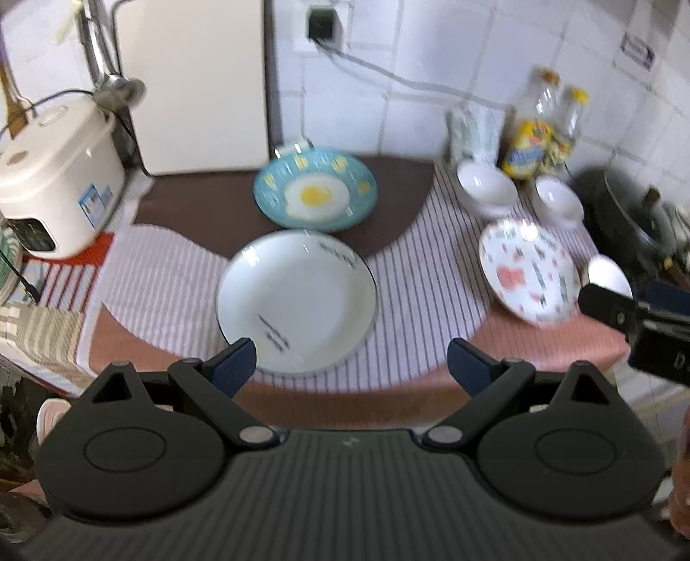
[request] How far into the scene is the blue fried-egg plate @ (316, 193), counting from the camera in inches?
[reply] 19.3
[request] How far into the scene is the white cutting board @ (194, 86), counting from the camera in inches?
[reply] 14.4
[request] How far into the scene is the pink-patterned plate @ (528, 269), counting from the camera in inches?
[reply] 17.3
